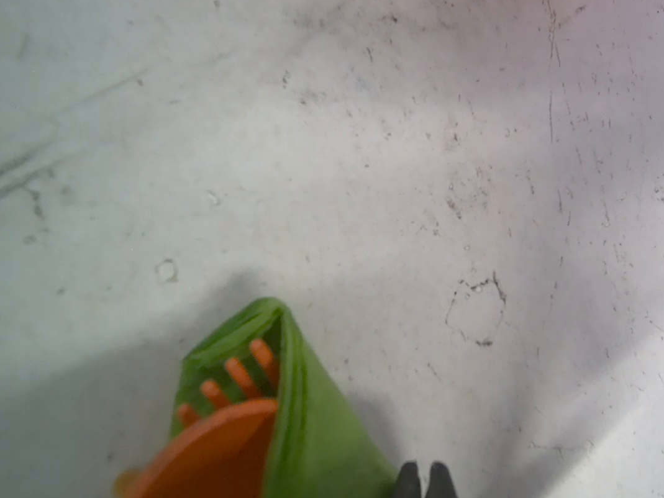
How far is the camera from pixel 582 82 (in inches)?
6.59

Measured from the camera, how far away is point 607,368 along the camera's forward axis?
0.14m

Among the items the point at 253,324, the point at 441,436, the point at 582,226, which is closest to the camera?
the point at 253,324

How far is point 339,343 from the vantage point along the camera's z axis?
0.347 feet

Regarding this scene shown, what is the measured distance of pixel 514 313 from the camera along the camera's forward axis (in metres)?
0.13

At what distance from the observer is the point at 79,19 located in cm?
10.0

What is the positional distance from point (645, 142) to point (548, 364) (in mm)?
129

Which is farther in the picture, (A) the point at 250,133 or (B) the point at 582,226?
(B) the point at 582,226

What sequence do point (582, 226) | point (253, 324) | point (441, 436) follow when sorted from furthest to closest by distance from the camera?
1. point (582, 226)
2. point (441, 436)
3. point (253, 324)

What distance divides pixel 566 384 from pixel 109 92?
14.8cm

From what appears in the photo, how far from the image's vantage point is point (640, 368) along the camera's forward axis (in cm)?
14.7

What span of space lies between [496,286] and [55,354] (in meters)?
0.11

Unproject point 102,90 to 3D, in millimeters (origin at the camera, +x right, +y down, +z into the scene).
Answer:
(-45, -30, 98)

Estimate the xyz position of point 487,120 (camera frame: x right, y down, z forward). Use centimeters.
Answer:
(5.5, -4.2, 13.9)

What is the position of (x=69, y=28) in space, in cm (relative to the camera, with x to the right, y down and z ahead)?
(-5.1, -4.1, 9.9)

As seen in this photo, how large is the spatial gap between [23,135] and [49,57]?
0.02 m

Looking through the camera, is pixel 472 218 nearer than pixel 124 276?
No

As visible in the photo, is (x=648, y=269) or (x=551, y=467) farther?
(x=648, y=269)

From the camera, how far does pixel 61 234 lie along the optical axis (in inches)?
3.59

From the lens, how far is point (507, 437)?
0.12 metres

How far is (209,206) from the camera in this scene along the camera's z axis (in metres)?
0.10

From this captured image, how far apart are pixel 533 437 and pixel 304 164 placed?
104 mm

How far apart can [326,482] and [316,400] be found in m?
0.01
